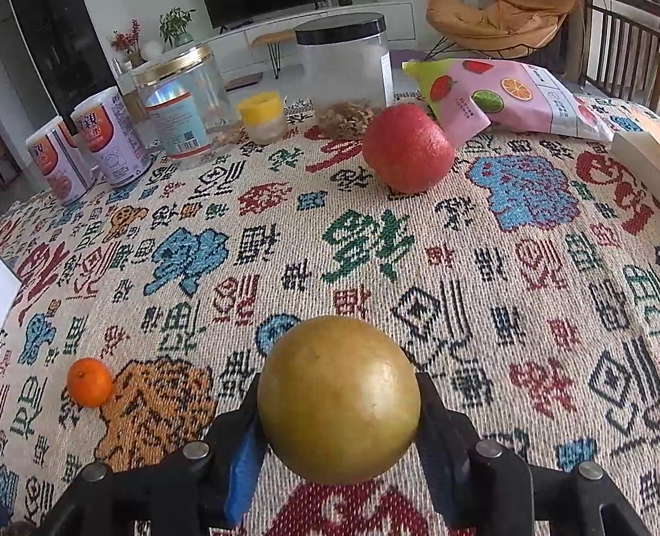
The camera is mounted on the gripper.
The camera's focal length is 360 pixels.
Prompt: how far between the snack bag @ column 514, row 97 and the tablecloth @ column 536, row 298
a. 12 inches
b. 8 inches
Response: b

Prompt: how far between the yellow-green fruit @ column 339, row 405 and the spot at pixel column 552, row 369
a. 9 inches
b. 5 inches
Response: b

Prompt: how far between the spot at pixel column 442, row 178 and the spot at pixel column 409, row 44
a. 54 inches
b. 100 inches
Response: b

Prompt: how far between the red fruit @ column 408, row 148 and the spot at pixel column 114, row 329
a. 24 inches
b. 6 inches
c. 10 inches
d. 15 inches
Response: c

